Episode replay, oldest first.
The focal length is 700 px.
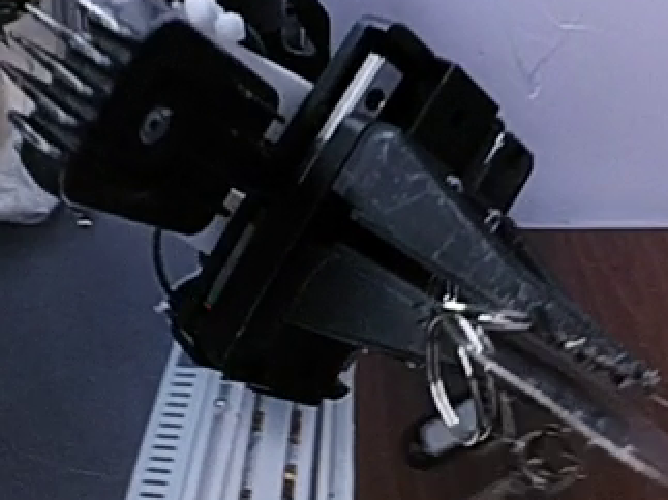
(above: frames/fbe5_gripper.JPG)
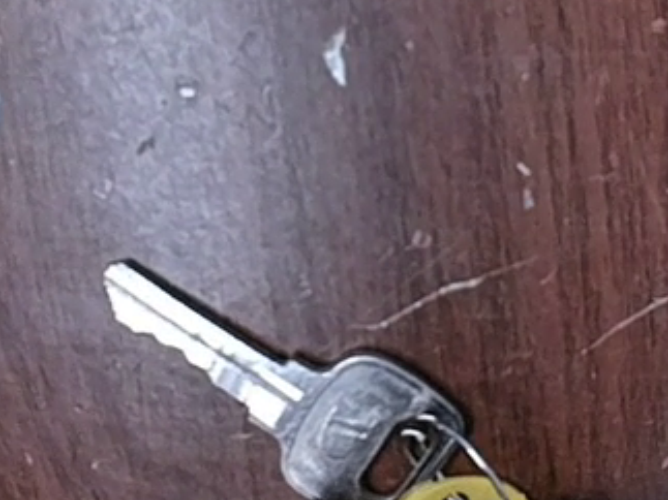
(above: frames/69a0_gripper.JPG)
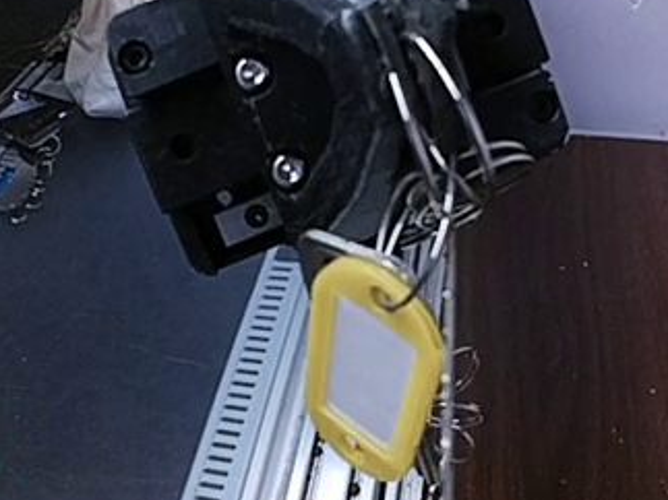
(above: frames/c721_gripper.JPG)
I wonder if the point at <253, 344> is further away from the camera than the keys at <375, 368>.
yes
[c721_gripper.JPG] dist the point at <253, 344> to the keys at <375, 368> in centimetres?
47.8 cm
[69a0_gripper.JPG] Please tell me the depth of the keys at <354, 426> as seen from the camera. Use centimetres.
9.5 cm
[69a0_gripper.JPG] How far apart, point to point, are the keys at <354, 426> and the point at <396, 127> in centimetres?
4.1 cm
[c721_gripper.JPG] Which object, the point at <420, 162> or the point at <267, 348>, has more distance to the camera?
the point at <267, 348>
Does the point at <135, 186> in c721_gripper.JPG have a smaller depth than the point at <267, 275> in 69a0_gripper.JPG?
no
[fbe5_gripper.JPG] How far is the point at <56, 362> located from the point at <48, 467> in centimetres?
11.5 cm
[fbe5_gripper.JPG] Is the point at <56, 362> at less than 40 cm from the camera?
no
